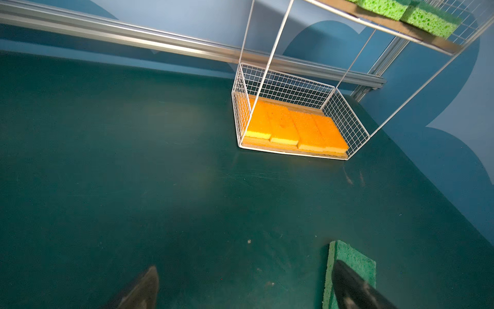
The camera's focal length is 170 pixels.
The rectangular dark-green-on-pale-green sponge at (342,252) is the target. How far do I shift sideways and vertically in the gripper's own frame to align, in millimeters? In the end effector's frame, pointing the fingers straight at the rectangular dark-green-on-pale-green sponge at (342,252) calls for a shift of 156 millimeters to the right and 156 millimeters down.
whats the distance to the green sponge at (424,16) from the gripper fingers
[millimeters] Right now, the green sponge at (424,16) is 345 millimeters from the gripper tips.
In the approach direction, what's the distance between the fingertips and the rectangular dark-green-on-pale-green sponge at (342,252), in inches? In the gripper's forward direction, the gap from the tips to the rectangular dark-green-on-pale-green sponge at (342,252) measures 4.8 inches.
